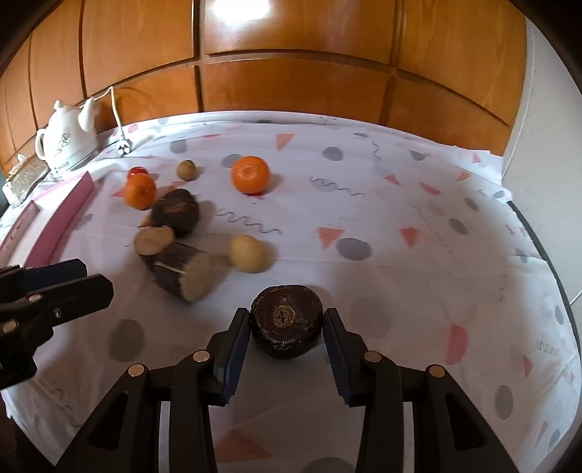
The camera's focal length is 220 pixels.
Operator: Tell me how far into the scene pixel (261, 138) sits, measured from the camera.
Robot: About 28.3 cm
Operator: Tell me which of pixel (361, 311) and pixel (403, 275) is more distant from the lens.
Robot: Pixel (403, 275)
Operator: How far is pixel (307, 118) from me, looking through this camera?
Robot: About 37.7 cm
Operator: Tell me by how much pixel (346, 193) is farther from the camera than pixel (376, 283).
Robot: About 8.2 cm
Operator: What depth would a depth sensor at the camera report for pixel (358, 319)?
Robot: About 13.8 cm
